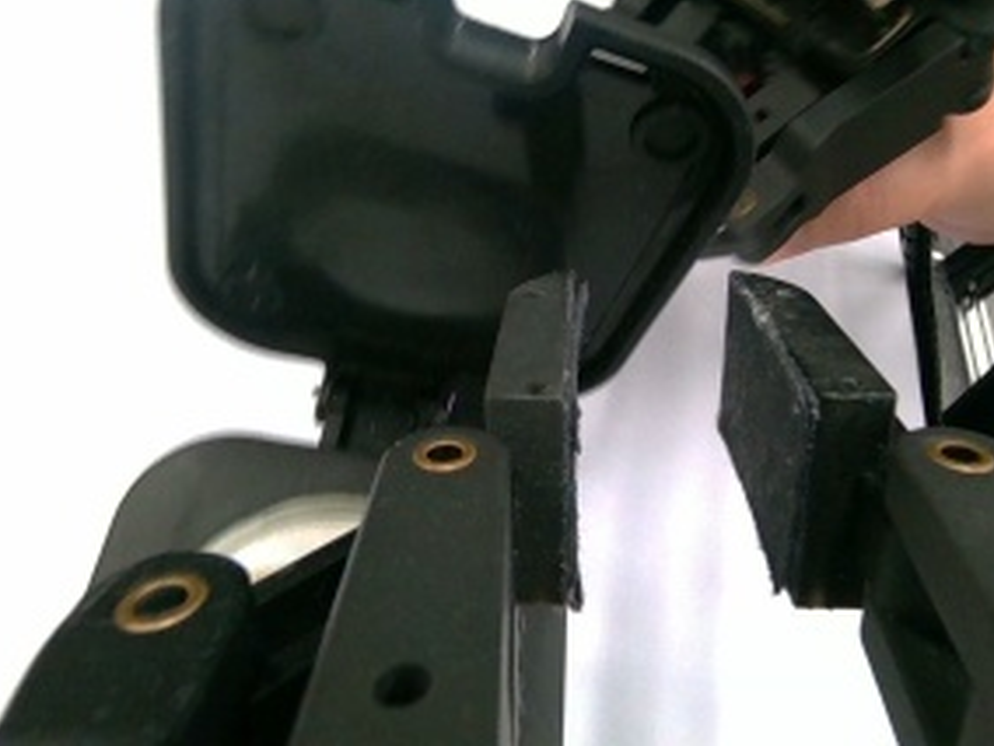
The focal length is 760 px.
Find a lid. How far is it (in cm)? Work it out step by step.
Location: (421, 159)
Endpoints: (167, 88), (687, 265)
Size in the image = √((687 − 167)² + (265 − 88)²) = 549 px
True size ≈ 7.1 cm
Distance = focal length × true size ÷ size in the image = 760 × 7.1 ÷ 549 = 9.8 cm
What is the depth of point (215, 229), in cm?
10.8
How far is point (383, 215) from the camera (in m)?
0.11
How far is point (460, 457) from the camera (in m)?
0.07
